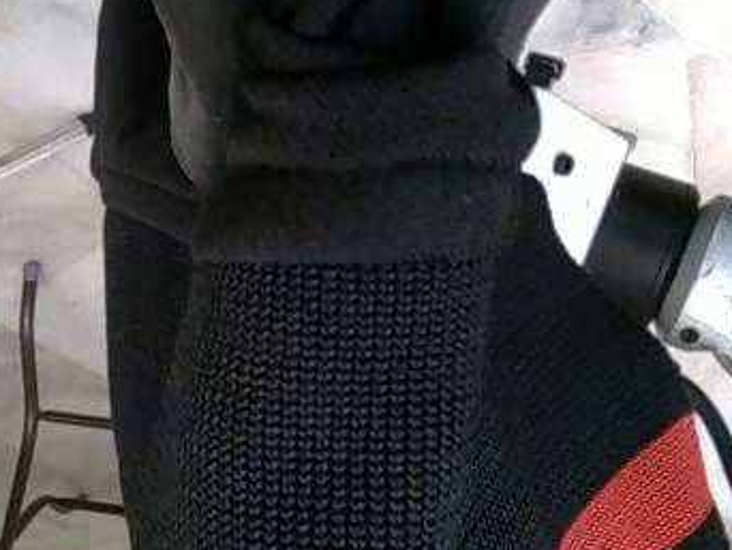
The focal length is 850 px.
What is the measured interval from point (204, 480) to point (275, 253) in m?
0.021

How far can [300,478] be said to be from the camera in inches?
2.76

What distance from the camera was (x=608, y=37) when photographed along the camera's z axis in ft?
2.974

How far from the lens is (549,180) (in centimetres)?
26.2

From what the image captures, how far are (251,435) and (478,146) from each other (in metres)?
0.029

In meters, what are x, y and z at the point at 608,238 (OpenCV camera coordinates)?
(0.076, -0.012, 0.281)

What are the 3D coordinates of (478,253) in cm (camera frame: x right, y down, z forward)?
(0.9, -0.2, 6.9)

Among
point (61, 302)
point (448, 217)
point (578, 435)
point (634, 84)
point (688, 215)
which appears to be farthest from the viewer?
point (61, 302)

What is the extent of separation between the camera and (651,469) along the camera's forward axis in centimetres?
14.9

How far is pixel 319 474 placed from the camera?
0.070m

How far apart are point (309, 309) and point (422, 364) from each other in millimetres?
10

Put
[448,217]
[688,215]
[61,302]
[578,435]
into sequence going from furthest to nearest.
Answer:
[61,302]
[688,215]
[578,435]
[448,217]

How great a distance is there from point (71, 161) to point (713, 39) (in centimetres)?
78.0

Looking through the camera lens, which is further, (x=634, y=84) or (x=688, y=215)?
(x=634, y=84)

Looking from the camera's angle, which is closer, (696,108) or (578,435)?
(578,435)

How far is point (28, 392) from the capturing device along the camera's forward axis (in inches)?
49.27

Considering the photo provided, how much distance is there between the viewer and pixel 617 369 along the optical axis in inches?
5.79

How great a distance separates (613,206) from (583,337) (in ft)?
0.478

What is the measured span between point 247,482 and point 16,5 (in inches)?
40.61

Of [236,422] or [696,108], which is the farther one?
[696,108]

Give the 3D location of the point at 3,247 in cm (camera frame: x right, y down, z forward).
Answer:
(-53.6, -4.0, 121.3)

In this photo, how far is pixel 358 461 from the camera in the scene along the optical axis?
7.0 centimetres

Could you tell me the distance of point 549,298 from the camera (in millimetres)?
140
